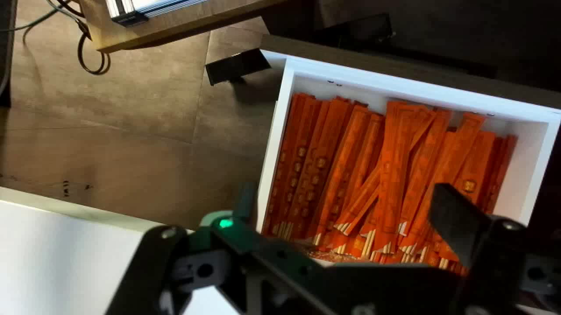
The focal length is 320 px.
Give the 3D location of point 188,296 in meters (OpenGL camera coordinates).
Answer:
(-0.034, -0.050, -0.116)

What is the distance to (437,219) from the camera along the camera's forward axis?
151 millimetres

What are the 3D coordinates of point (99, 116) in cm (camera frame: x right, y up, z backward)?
(-75.4, 17.5, -132.0)

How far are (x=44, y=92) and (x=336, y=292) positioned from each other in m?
1.633

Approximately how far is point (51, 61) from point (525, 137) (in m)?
1.589

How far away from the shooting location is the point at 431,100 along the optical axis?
435 mm

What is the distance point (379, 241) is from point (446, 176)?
0.450 ft

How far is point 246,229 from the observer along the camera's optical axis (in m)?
0.112

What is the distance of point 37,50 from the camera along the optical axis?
1.313 m

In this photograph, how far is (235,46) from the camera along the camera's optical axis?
1240 millimetres

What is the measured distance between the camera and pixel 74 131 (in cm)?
110.3

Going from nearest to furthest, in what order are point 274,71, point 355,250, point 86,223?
point 86,223
point 355,250
point 274,71

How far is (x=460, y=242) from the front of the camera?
0.433ft

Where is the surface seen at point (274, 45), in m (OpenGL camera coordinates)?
(-0.010, 0.137, -0.388)

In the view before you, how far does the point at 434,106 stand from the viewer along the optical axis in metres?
0.461

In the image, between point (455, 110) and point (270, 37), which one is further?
point (455, 110)

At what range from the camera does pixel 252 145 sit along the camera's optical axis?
50.45 inches

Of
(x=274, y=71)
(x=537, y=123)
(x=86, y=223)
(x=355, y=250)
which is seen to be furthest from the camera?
(x=274, y=71)

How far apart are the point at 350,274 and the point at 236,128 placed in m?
1.217

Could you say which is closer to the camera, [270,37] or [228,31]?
[270,37]

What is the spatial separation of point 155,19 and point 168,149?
2.372ft

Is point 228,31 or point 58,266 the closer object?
point 58,266

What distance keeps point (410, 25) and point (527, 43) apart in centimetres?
39.7
